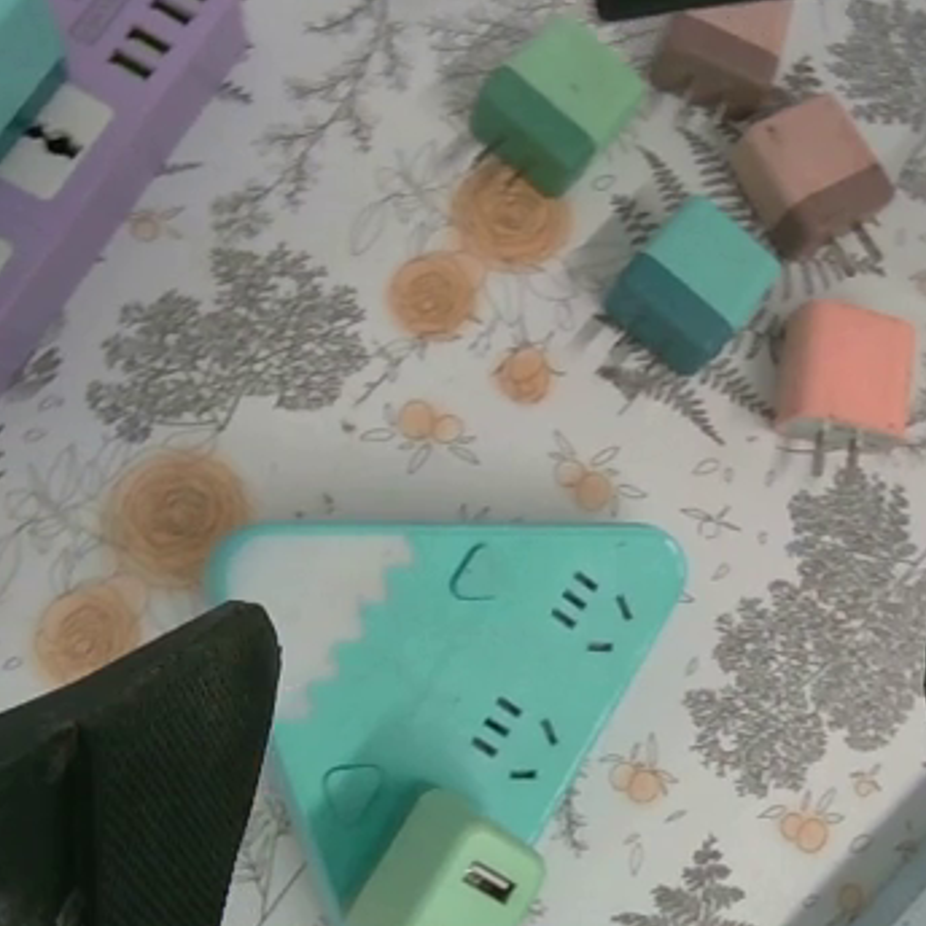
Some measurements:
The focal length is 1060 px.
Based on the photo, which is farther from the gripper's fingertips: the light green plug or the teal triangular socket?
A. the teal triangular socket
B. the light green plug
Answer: A. the teal triangular socket
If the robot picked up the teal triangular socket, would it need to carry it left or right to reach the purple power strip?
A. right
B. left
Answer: B. left
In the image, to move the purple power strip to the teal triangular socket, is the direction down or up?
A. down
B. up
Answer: A. down
